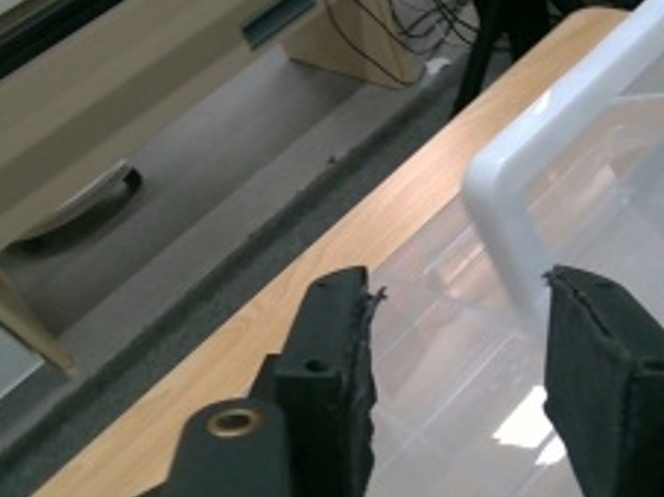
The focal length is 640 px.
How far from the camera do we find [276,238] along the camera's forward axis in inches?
61.90

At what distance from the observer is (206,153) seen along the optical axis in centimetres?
196.9

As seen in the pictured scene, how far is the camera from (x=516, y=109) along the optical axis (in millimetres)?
598

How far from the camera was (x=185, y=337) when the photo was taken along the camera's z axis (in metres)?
1.45

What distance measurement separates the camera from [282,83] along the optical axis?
6.866 feet

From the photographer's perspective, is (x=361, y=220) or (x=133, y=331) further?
(x=133, y=331)

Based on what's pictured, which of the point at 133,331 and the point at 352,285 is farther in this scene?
the point at 133,331

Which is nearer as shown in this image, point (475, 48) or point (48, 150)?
point (48, 150)

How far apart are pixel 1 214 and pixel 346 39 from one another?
38.12 inches

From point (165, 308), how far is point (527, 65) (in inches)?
44.67

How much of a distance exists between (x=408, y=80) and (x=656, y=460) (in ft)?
5.88

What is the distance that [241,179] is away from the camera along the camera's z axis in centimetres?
180.4

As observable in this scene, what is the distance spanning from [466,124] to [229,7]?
1003mm

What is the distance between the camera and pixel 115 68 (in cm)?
136.3

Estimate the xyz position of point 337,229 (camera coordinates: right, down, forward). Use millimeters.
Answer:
(7, -16, 573)

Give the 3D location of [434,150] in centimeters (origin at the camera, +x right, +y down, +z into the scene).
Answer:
(9.8, -9.2, 60.1)

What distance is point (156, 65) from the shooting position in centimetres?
140.7

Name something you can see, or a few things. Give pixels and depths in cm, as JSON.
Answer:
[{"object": "handle", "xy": [592, 95], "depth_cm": 17.8}]
